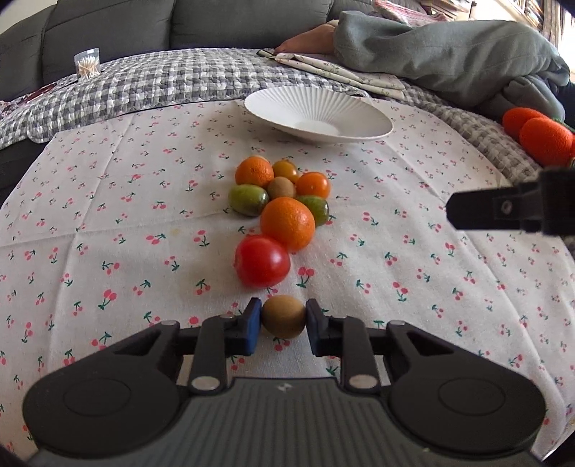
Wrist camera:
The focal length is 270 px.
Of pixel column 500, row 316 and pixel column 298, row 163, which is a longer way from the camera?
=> pixel column 298, row 163
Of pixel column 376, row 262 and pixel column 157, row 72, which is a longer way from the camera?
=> pixel column 157, row 72
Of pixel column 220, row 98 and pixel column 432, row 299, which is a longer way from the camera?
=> pixel column 220, row 98
